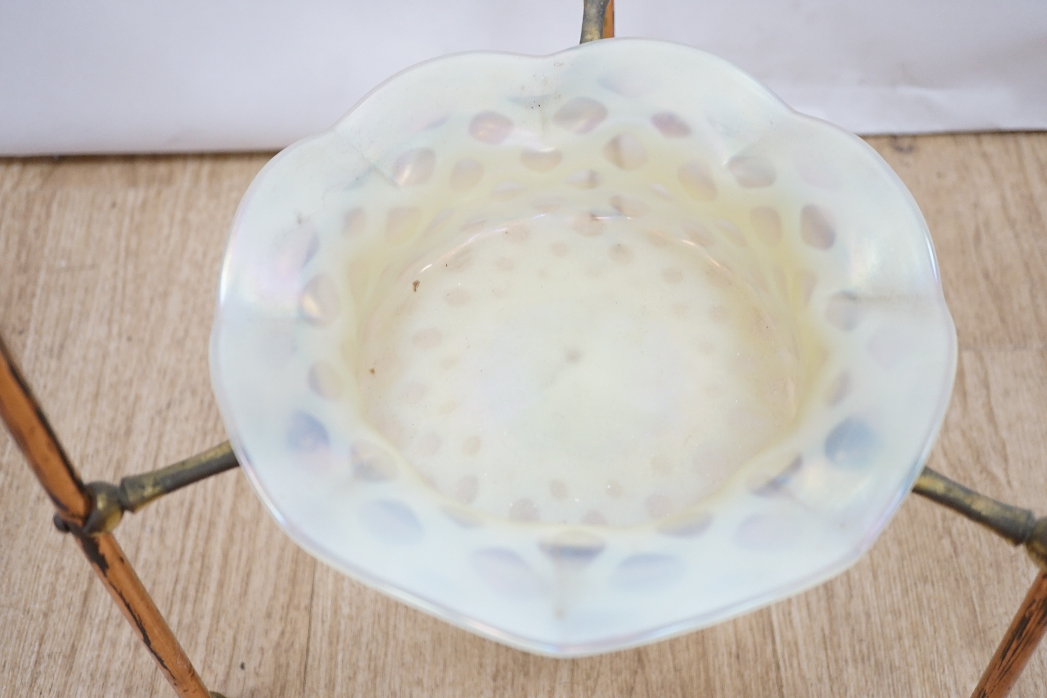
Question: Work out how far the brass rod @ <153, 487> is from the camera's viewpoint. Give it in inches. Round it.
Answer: In camera coordinates, the brass rod @ <153, 487> has a depth of 18 in.

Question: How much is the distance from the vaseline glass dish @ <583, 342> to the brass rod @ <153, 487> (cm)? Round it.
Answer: The distance separating the vaseline glass dish @ <583, 342> and the brass rod @ <153, 487> is roughly 14 cm.

